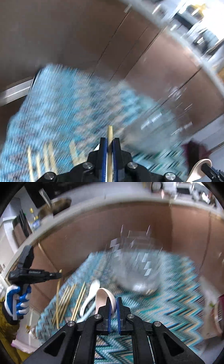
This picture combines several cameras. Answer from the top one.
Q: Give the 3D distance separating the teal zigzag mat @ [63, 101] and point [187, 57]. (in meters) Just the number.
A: 0.970
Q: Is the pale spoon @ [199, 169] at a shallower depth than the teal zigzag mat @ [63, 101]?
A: Yes
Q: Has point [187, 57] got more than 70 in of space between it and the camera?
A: No
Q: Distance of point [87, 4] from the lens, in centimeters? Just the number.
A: 29.2
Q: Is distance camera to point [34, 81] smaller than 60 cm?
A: Yes
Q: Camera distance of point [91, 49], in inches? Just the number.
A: 19.5
